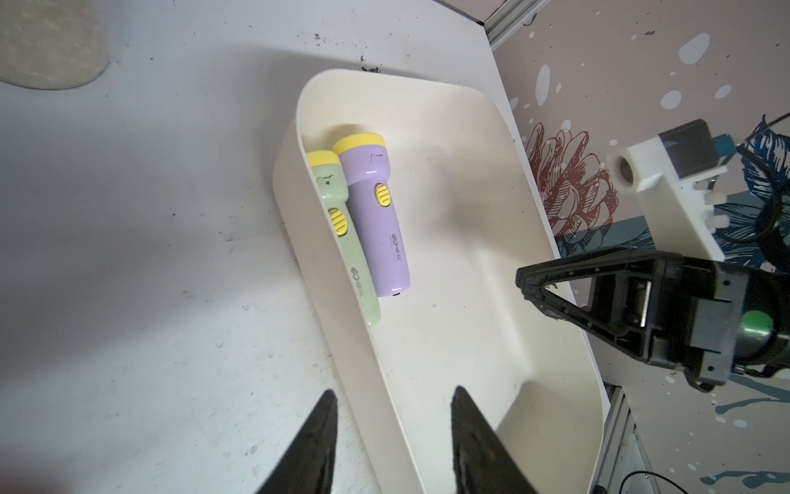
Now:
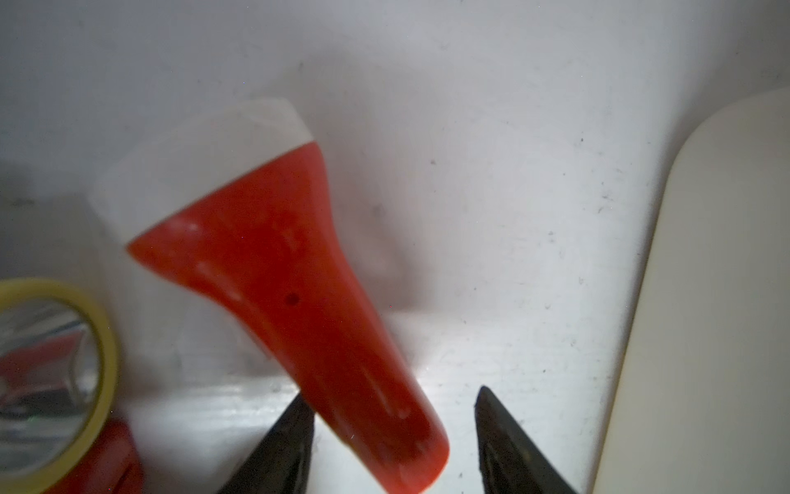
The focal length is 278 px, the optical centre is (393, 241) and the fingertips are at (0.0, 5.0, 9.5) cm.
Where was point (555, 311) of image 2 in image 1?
[233, 343]
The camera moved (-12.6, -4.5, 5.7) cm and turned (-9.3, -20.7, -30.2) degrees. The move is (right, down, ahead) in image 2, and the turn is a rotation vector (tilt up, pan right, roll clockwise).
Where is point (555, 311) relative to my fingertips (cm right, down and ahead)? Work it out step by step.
Same point in image 1: (233, 343)
Lens distortion: small
Corrected for the turn = (233, 343) rotated by (9.3, 20.7, 30.2) degrees = (333, 231)
Parallax in x = 333 − 555 = -222 px
Pixels from centre = 333 − 393 = -60 px
Depth = (focal length × move right − pixels from centre × move ahead) ÷ parallax = (278 × (-12.6) − (-60) × 5.7) ÷ (-222) = (-3502.8 − (-342)) ÷ (-222) = -3160.8 ÷ (-222) = 14.2 cm
Right of the camera ≈ 8.3 cm
Down from the camera ≈ 3.3 cm
Offset = (right, down, depth) − fingertips = (8.3, 3.3, 14.2) − (0.0, 5.0, 9.5) = (8.3, -1.7, 4.7) cm
Is that point where the fingertips would close? no
